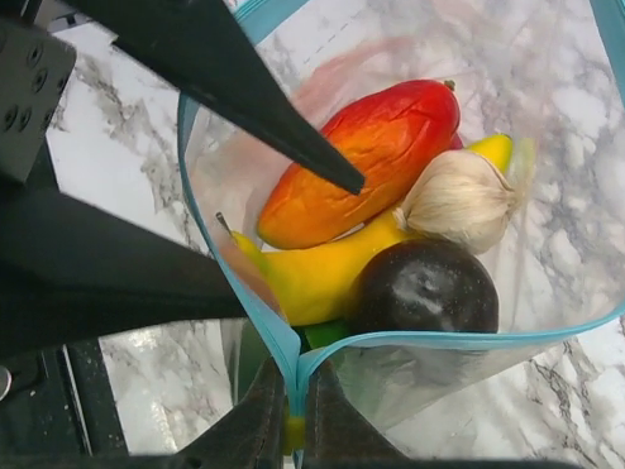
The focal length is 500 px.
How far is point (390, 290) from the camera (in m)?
0.195
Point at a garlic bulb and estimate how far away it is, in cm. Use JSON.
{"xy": [459, 199], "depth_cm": 20.8}
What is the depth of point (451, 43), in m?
0.465
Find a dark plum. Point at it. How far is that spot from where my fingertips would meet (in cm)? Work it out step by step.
Where the fingertips would meet: pixel (303, 368), depth ≈ 14.9 cm
Dark plum: pixel (423, 293), depth ≈ 19.2 cm
Ahead = object depth - fingertip depth = 19.2 - 14.9 = 4.3 cm
Right of the fingertips ≈ 4.4 cm
Down from the fingertips ≈ -2.3 cm
Total distance = sqrt(ahead^2 + right^2 + down^2) = sqrt(4.3^2 + 4.4^2 + (-2.3)^2) = 6.6 cm
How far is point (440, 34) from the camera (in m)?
0.468
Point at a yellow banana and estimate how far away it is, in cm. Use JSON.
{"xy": [320, 267], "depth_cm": 21.8}
